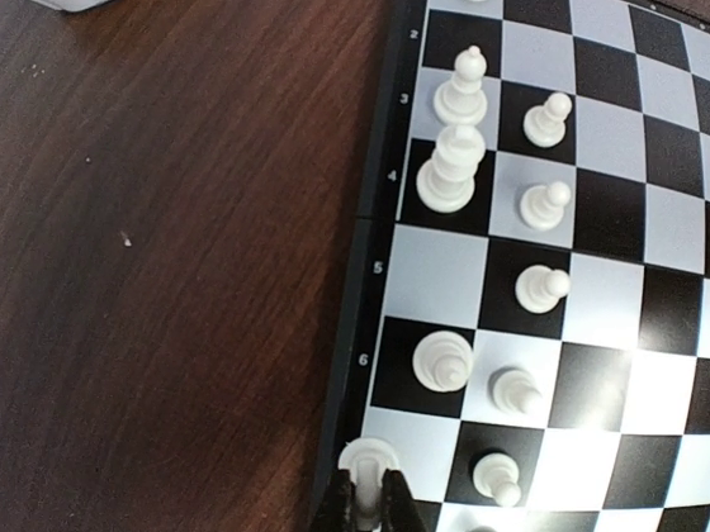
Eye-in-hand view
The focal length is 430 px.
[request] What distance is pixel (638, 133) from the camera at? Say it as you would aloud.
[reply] Fourteen centimetres
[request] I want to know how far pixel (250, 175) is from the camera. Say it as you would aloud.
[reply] Seventeen centimetres
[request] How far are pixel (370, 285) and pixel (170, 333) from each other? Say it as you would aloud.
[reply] Nine centimetres
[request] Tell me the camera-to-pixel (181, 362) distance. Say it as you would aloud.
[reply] Sixteen centimetres
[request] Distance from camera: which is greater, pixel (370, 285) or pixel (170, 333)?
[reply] Pixel (170, 333)
